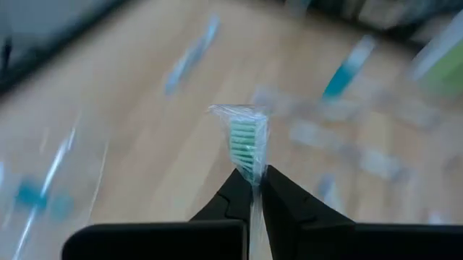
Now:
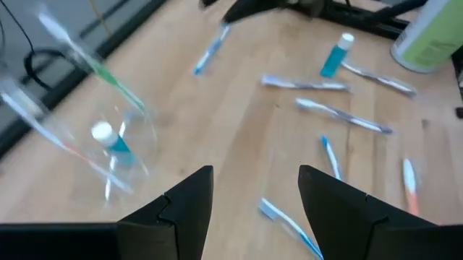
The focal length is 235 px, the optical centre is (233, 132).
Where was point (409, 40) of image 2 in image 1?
[430, 60]
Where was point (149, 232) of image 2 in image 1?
on the gripper
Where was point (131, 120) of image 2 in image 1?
[72, 151]
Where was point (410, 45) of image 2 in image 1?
[431, 69]
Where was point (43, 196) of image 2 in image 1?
out of view
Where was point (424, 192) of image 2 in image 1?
out of view
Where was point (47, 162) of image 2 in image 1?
out of view
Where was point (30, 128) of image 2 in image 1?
out of view
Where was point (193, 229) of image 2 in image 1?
on the gripper
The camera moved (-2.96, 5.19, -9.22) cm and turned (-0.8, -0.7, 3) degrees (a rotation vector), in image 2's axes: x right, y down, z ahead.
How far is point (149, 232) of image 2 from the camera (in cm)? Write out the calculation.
Match in image 1: it moves with the camera, so can't triangulate
Depth by eye ≈ 4.6 cm
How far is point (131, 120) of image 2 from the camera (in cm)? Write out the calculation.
Match in image 1: (72, 151)
Lens distortion: small
Without the rotation = (72, 151) rotated by (0.8, 0.7, -3) degrees = (77, 156)
Parallax in x = 77 - 131 = -54 px
Pixels from centre = 77 - 233 = -156 px
Depth = (focal length * move right - pixels from centre * move ahead) / parallax = (235 * (-2.96) - (-156) * (-9.22)) / (-54) = (-695.6 - 1438.32) / (-54) = -2133.92 / (-54) = 39.5 cm
